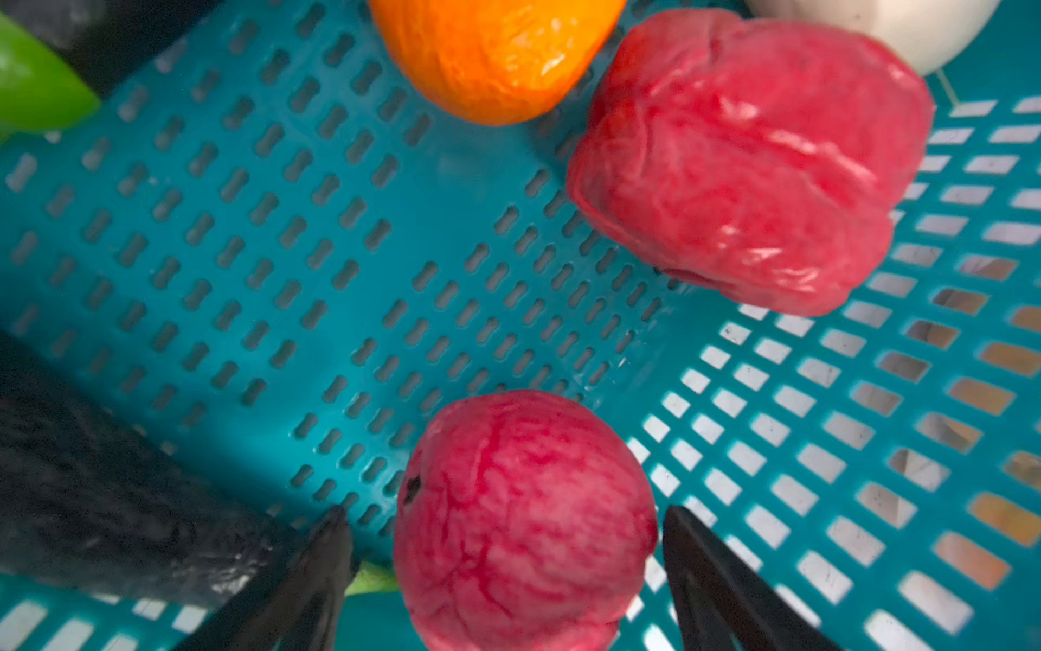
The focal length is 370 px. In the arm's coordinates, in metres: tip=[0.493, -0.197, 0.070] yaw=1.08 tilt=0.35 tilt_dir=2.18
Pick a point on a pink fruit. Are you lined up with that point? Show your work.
Pink fruit: at (524, 529)
Spot straight below the gripper: (508, 532)
Gap right in the picture ≈ 0.000 m
Gap up in the picture ≈ 0.013 m
Picture right, in the arm's axes = (cos(yaw), sin(yaw)) = (cos(1.08), sin(1.08)) = (0.471, 0.882)
Picture up, in the arm's axes = (-sin(yaw), cos(yaw)) = (-0.882, 0.471)
Move = gap right * picture right + gap up * picture up = 0.000 * (0.471, 0.882) + 0.013 * (-0.882, 0.471) = (-0.011, 0.006) m
Target = tip + move = (0.493, -0.197) + (-0.011, 0.006) = (0.482, -0.191) m
Distance to move = sqrt((-0.011)^2 + 0.006^2) = 0.013 m
Lined up (within 0.02 m)? 0.013 < 0.02, so yes
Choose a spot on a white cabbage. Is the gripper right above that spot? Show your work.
White cabbage: at (879, 22)
Spot straight below the gripper: (508, 532)
Gap right in the picture ≈ 0.102 m
Gap up in the picture ≈ 0.124 m
Picture right, in the arm's axes = (cos(yaw), sin(yaw)) = (cos(1.08), sin(1.08)) = (0.471, 0.882)
Picture up, in the arm's axes = (-sin(yaw), cos(yaw)) = (-0.882, 0.471)
Move = gap right * picture right + gap up * picture up = 0.102 * (0.471, 0.882) + 0.124 * (-0.882, 0.471) = (-0.061, 0.148) m
Target = tip + move = (0.493, -0.197) + (-0.061, 0.148) = (0.432, -0.049) m
Distance to move = sqrt((-0.061)^2 + 0.148^2) = 0.160 m
Lined up (within 0.02 m)? 0.160 >= 0.02, so no
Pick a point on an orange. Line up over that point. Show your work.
Orange: at (489, 50)
Spot straight below the gripper: (508, 532)
Gap right in the picture ≈ -0.005 m
Gap up in the picture ≈ 0.103 m
Picture right, in the arm's axes = (cos(yaw), sin(yaw)) = (cos(1.08), sin(1.08)) = (0.471, 0.882)
Picture up, in the arm's axes = (-sin(yaw), cos(yaw)) = (-0.882, 0.471)
Move = gap right * picture right + gap up * picture up = -0.005 * (0.471, 0.882) + 0.103 * (-0.882, 0.471) = (-0.093, 0.044) m
Target = tip + move = (0.493, -0.197) + (-0.093, 0.044) = (0.400, -0.153) m
Distance to move = sqrt((-0.093)^2 + 0.044^2) = 0.103 m
Lined up before the move (within 0.02 m)? 0.103 >= 0.02, so no
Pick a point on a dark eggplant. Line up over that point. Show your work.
Dark eggplant: at (84, 495)
Spot straight below the gripper: (508, 532)
Gap right in the picture ≈ -0.108 m
Gap up in the picture ≈ 0.008 m
Picture right, in the arm's axes = (cos(yaw), sin(yaw)) = (cos(1.08), sin(1.08)) = (0.471, 0.882)
Picture up, in the arm's axes = (-sin(yaw), cos(yaw)) = (-0.882, 0.471)
Move = gap right * picture right + gap up * picture up = -0.108 * (0.471, 0.882) + 0.008 * (-0.882, 0.471) = (-0.058, -0.091) m
Target = tip + move = (0.493, -0.197) + (-0.058, -0.091) = (0.435, -0.288) m
Distance to move = sqrt((-0.058)^2 + (-0.091)^2) = 0.108 m
Lined up before the move (within 0.02 m)? 0.108 >= 0.02, so no
